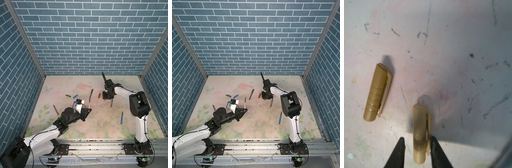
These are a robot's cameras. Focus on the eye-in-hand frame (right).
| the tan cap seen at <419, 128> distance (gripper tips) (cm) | 1.5 |
